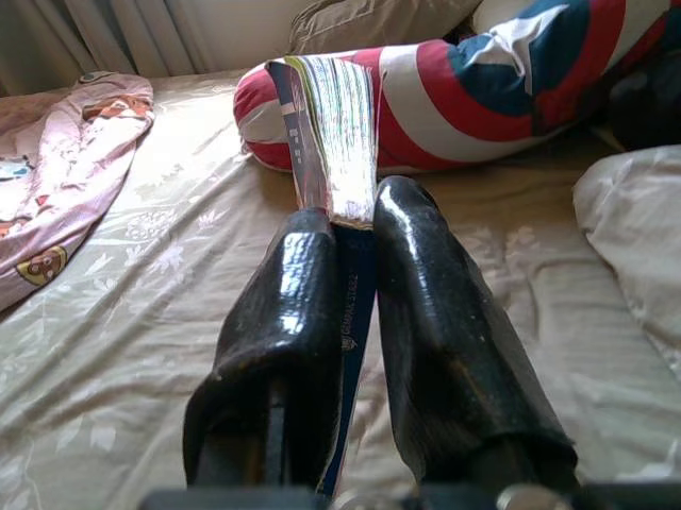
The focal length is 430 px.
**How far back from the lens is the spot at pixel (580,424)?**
Approximately 0.372 m.

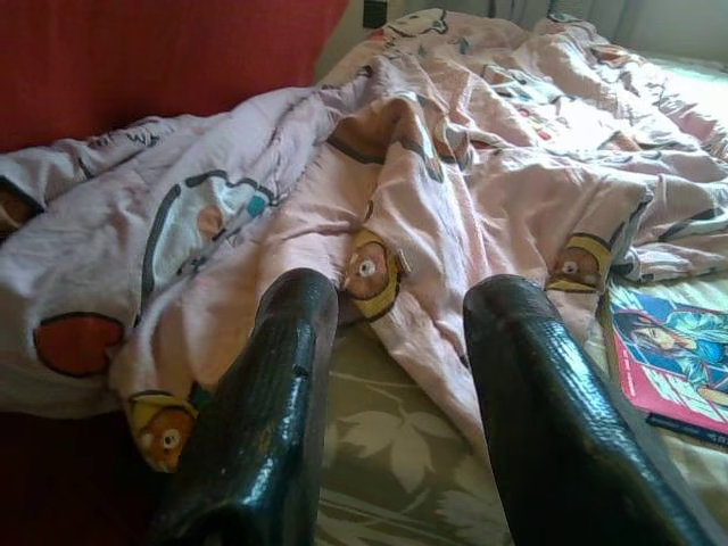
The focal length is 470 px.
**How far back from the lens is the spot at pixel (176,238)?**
Approximately 0.381 m.

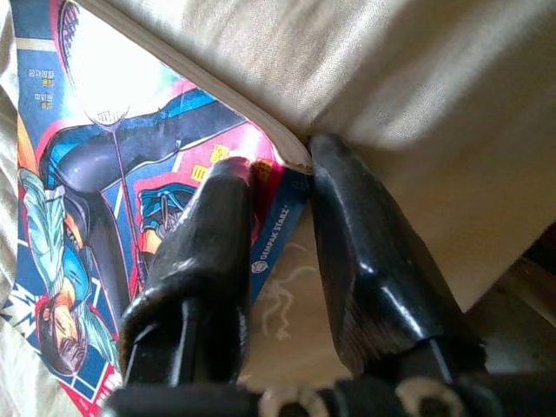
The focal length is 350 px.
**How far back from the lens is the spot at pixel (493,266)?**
Approximately 0.109 m.

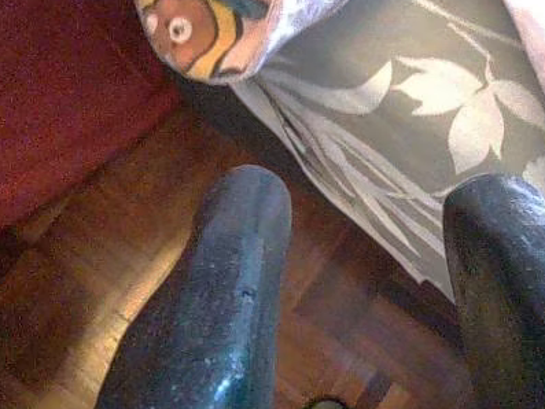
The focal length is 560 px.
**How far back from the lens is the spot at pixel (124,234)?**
Approximately 0.704 m.

